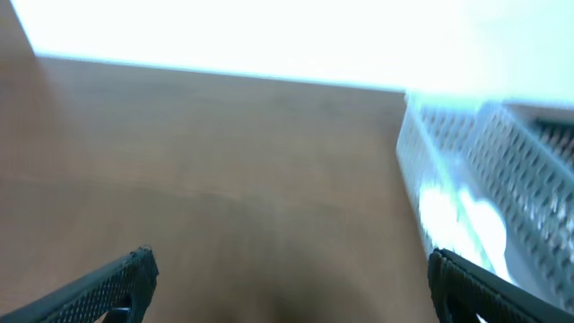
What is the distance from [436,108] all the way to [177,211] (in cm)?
35.0

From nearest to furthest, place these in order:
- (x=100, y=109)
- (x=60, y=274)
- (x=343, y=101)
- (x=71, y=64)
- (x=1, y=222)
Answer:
1. (x=60, y=274)
2. (x=1, y=222)
3. (x=100, y=109)
4. (x=343, y=101)
5. (x=71, y=64)

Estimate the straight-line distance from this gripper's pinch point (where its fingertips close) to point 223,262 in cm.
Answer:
19.3

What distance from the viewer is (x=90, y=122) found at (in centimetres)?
42.8

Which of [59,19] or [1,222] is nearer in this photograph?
[1,222]

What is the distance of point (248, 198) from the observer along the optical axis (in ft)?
1.100

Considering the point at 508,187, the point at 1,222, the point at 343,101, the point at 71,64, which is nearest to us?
the point at 1,222

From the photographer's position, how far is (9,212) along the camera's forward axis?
11.53 inches

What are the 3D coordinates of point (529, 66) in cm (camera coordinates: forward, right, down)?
(55.0, 45.9, -18.2)

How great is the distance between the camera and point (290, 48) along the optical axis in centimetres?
55.5

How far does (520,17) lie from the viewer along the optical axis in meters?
0.497

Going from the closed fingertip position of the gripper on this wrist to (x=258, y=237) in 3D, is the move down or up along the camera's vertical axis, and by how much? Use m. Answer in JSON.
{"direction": "down", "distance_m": 0.042}

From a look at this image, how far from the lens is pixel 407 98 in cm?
36.9

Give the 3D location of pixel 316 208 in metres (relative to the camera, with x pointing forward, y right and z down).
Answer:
(0.331, 0.030, 0.052)

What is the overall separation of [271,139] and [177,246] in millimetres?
206

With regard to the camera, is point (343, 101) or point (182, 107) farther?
point (343, 101)

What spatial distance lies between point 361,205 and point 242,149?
17.8 centimetres

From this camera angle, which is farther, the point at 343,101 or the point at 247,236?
the point at 343,101

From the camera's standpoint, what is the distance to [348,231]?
31.0cm

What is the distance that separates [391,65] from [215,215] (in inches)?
17.66

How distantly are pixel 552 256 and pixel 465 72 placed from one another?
40.9 cm

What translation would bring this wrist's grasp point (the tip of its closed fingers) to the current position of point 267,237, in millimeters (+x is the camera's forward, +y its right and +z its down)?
(201, -21, 42)

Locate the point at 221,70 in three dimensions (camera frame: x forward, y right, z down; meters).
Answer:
(0.595, -0.138, -0.188)

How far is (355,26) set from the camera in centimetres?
52.3

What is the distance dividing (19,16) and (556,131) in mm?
903

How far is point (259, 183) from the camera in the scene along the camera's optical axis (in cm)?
35.6

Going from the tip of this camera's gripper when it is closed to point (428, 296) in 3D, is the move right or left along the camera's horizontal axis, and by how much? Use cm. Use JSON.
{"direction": "right", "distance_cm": 12.6}
